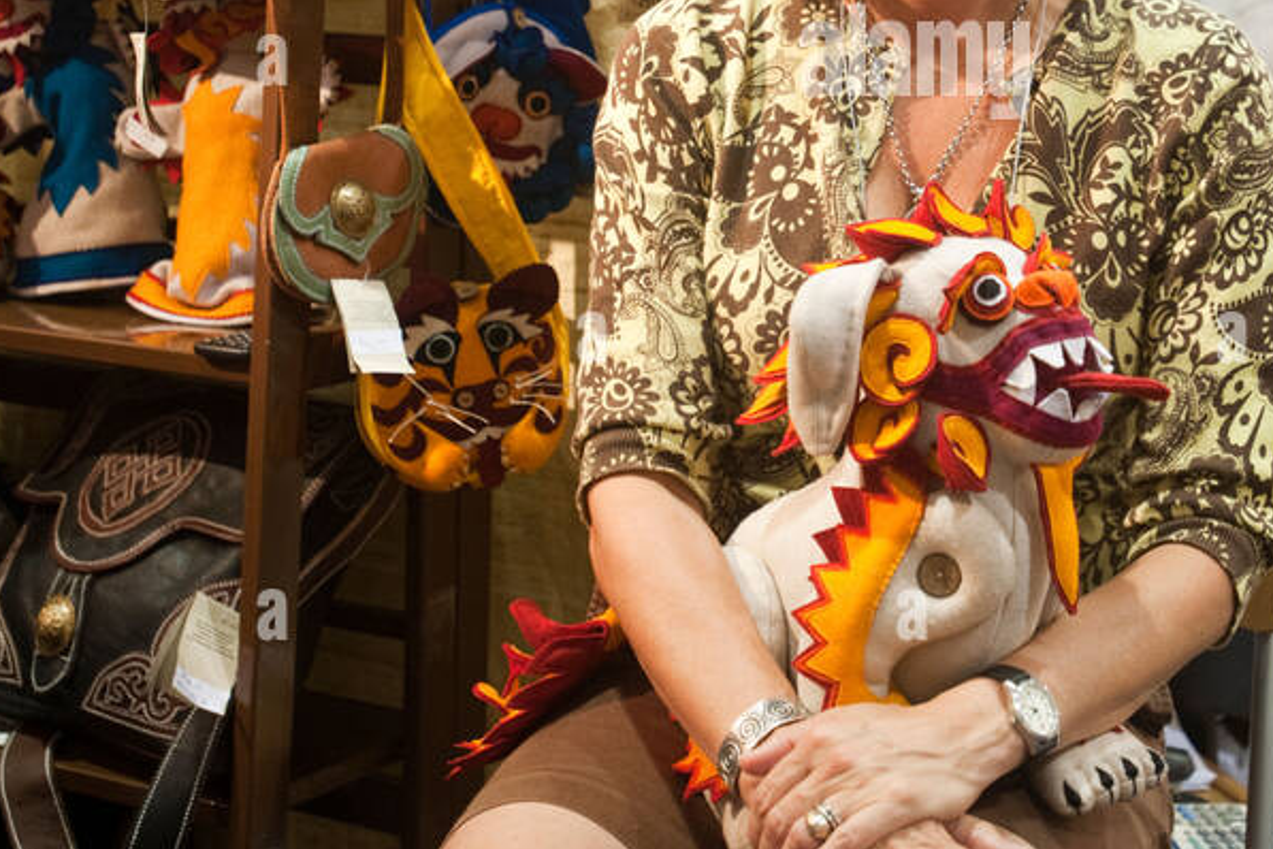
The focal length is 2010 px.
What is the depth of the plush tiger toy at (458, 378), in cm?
181.1
